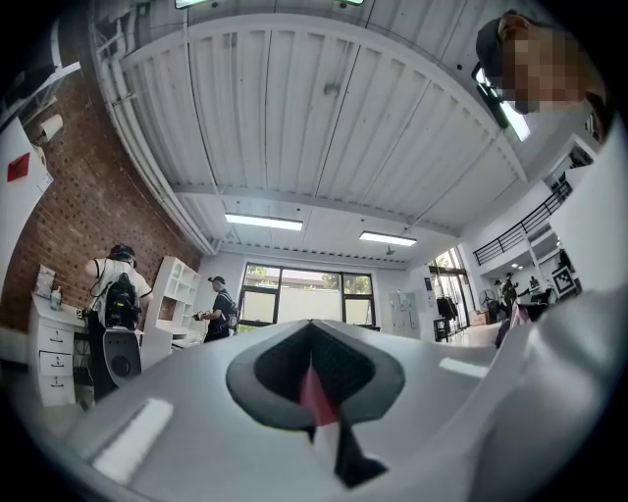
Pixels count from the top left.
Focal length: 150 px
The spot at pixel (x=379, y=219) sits 7.4 feet from the camera.
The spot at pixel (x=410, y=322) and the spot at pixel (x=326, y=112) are 14.6 feet apart.
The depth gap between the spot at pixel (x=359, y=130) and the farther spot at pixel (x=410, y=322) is 5.8 feet.
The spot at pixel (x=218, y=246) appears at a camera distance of 11.1 feet.
